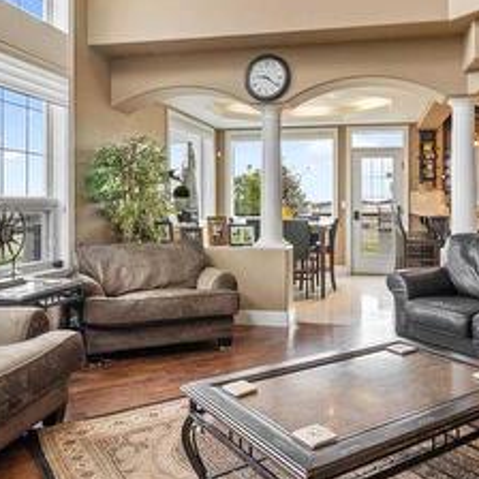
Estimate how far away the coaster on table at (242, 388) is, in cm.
198.5
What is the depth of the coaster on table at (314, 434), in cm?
159.3
